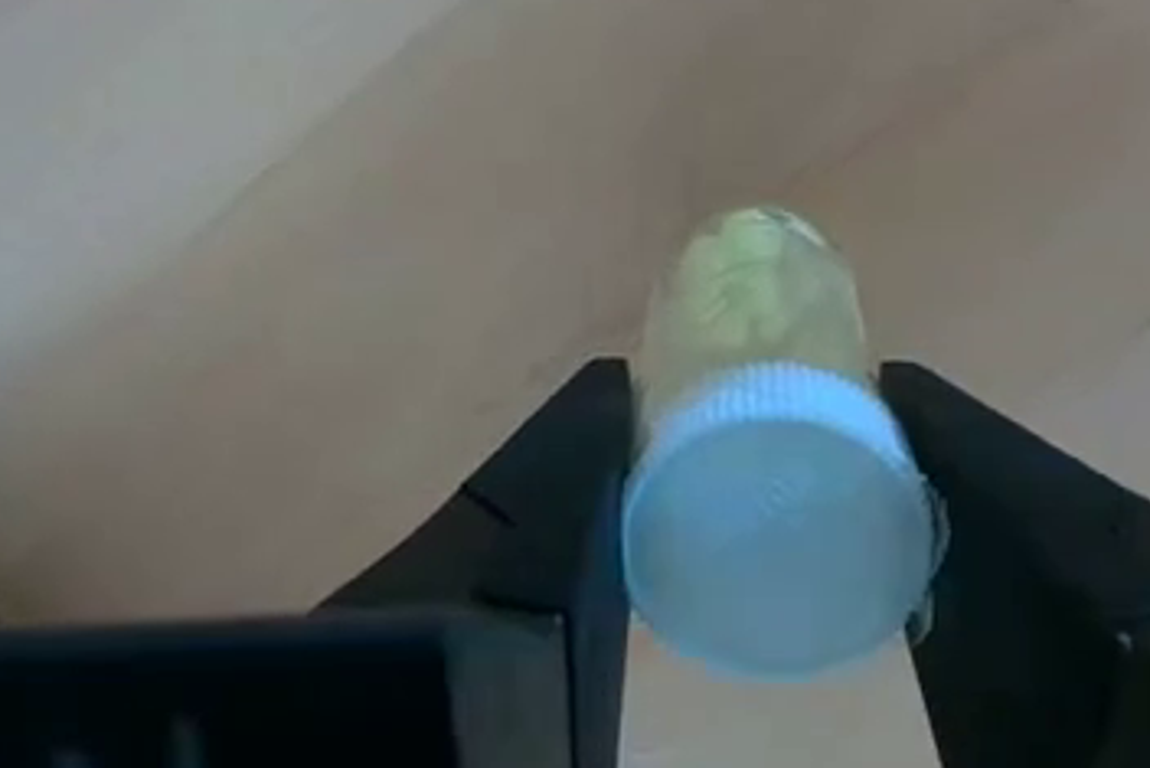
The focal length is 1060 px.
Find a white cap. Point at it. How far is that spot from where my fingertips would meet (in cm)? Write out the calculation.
Where the fingertips would meet: pixel (761, 419), depth ≈ 11.0 cm
White cap: pixel (779, 534), depth ≈ 8.5 cm
Forward = object depth − fingertip depth = 8.5 − 11.0 = -2.5 cm
Right of the fingertips ≈ -0.1 cm
Down from the fingertips ≈ 0.5 cm
Total distance = √(forward² + right² + down²) = √((-2.5)² + (-0.1)² + 0.5²) = 2.6 cm
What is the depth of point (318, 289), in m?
0.16
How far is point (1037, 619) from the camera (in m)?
0.07
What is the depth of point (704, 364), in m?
0.09
